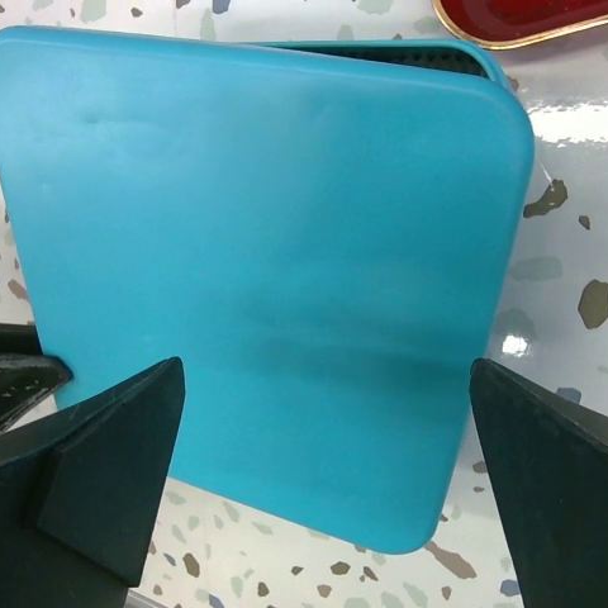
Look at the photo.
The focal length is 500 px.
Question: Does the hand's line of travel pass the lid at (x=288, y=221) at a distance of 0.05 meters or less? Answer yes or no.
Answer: Yes

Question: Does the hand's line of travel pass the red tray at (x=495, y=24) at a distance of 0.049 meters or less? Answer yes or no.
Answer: No

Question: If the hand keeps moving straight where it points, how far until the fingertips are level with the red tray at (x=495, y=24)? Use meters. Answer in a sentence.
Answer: Measured along the approach axis, the fingertips are short of the red tray at (x=495, y=24) by 0.127 meters.

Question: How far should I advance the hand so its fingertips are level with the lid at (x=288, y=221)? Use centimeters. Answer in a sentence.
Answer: The lid at (x=288, y=221) lies ahead of the gripper tips, along the gripper axis, by 4.0 centimeters.

